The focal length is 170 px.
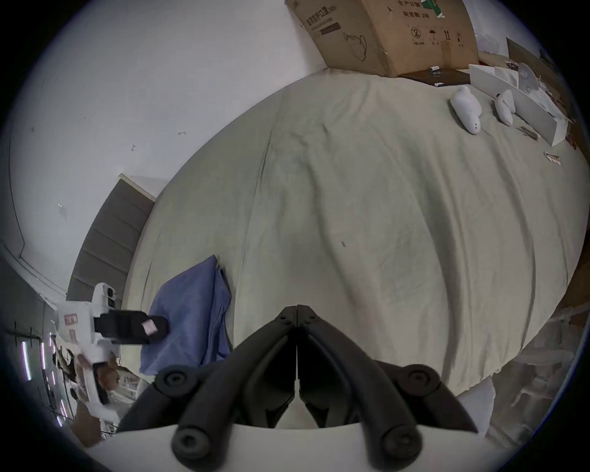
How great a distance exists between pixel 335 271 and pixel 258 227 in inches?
5.04

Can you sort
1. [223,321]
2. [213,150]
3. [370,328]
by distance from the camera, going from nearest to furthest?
1. [370,328]
2. [223,321]
3. [213,150]

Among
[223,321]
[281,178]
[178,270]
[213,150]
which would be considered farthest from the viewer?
[213,150]

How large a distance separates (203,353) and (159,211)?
854mm

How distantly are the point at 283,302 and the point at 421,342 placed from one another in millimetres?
136

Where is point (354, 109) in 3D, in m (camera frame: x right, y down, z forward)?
(0.122, -0.261, 0.284)

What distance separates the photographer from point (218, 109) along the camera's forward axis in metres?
0.760

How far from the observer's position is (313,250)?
0.184 metres

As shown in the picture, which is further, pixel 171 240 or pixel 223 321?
pixel 171 240

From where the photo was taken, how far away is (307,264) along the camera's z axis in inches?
7.08

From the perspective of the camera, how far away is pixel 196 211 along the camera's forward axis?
1.300 feet

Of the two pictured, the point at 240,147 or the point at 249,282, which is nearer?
the point at 249,282

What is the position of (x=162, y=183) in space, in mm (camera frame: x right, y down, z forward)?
(-980, -387, 1012)

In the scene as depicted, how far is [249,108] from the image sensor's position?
78.4 centimetres

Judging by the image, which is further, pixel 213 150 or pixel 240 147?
pixel 213 150

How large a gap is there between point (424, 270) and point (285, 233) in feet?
0.516

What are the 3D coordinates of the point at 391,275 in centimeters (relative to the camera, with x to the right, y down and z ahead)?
(8.4, 3.4, 13.5)

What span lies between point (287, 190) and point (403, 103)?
29.0 centimetres

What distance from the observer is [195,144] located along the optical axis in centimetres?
88.2

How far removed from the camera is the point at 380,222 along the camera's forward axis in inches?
6.38

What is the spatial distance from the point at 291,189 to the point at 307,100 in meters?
0.387

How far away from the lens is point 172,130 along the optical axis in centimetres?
75.9

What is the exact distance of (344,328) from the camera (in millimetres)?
134
